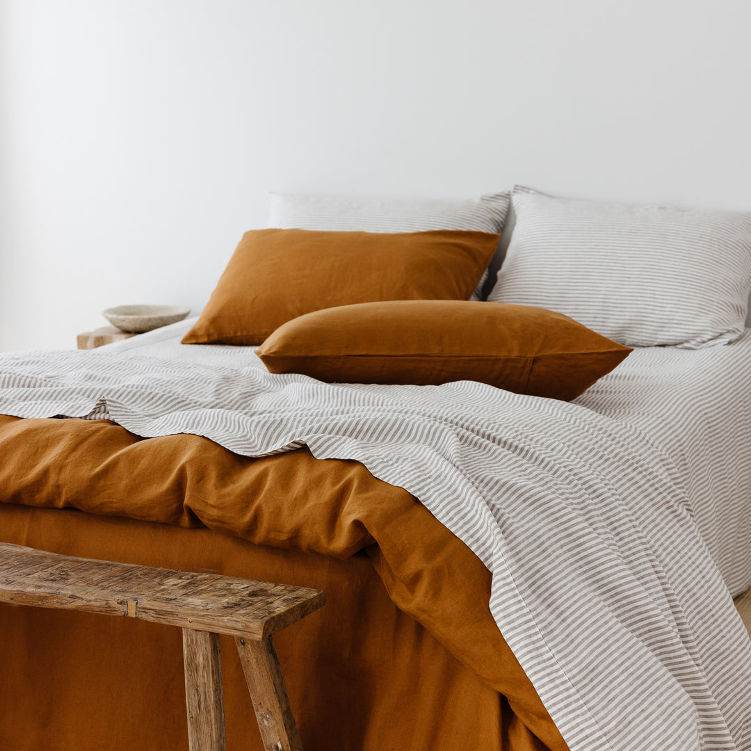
| the grey striped pillow at pixel (x=388, y=214) depth from viewpoint | 10.8 ft |
| relative depth pixel (x=133, y=212) wrt the mustard linen pillow at pixel (x=445, y=345) | 4.4 ft |
| lens-to-stone bowl distance | 11.5 ft |
| depth reading for pixel (x=608, y=302) | 9.8 ft |
| pixel (x=288, y=161) depth estimate | 11.7 ft |
| measured depth of pixel (x=674, y=348) | 9.6 ft |
| point-to-point distance the stone bowl at pixel (x=144, y=316)–the mustard linen pillow at pixel (x=445, y=345) | 4.3 ft |
